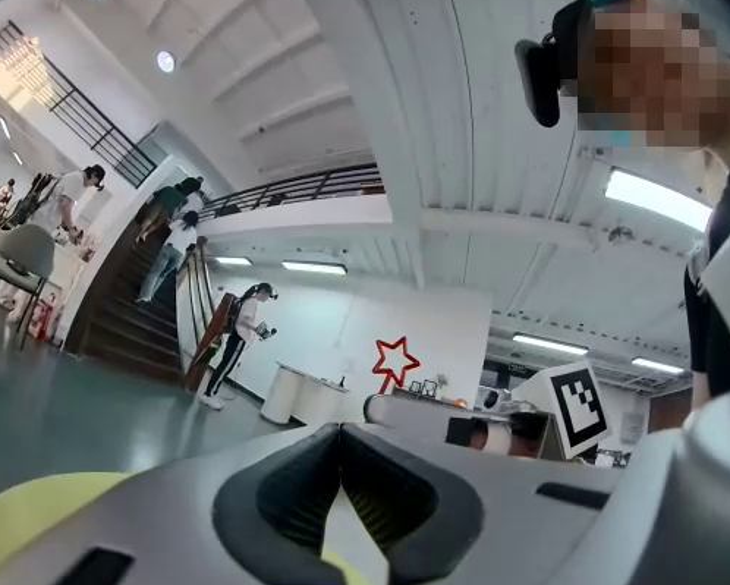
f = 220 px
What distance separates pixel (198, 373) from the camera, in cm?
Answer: I'd say 196.7 cm.
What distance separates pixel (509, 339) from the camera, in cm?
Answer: I'd say 355.0 cm.
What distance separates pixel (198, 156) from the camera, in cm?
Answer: I'd say 476.9 cm.
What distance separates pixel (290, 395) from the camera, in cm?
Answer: I'd say 250.4 cm.
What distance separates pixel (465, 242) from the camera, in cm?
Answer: I'd say 233.1 cm.
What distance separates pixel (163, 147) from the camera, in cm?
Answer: I'd say 443.3 cm.
